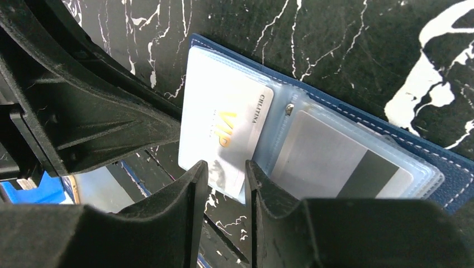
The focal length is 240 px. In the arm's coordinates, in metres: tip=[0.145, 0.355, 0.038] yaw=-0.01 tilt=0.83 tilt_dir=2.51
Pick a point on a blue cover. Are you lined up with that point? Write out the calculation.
Blue cover: pixel (453, 194)
Where the gripper would land, going straight down: (234, 159)
Gap right in the image ≈ 0.105 m
Gap up in the image ≈ 0.018 m, after correcting for the viewing angle (in raw pixels, the point is below the landing spot)
Image right, in the arm's axes = (cos(yaw), sin(yaw)) = (cos(-0.01), sin(-0.01)) = (1.000, -0.010)
Image up, in the arm's axes = (-sin(yaw), cos(yaw)) = (0.010, 1.000)
Move = gap right * image right + gap up * image up = 0.105 * (1.000, -0.010) + 0.018 * (0.010, 1.000) = (0.105, 0.017) m
New position = tip + move = (0.145, 0.355) + (0.105, 0.017) = (0.250, 0.372) m
Length of the move = sqrt(0.105^2 + 0.017^2) = 0.106 m
Lined up (within 0.02 m)? 0.106 >= 0.02, so no
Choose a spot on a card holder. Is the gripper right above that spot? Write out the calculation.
Card holder: pixel (302, 105)
Where the gripper would land, going straight down: (234, 159)
Gap right in the image ≈ 0.042 m
Gap up in the image ≈ 0.043 m
Image right, in the arm's axes = (cos(yaw), sin(yaw)) = (cos(-0.01), sin(-0.01)) = (1.000, -0.010)
Image up, in the arm's axes = (-sin(yaw), cos(yaw)) = (0.010, 1.000)
Move = gap right * image right + gap up * image up = 0.042 * (1.000, -0.010) + 0.043 * (0.010, 1.000) = (0.042, 0.043) m
New position = tip + move = (0.145, 0.355) + (0.042, 0.043) = (0.187, 0.398) m
Length of the move = sqrt(0.042^2 + 0.043^2) = 0.060 m
Lined up (within 0.02 m)? 0.060 >= 0.02, so no
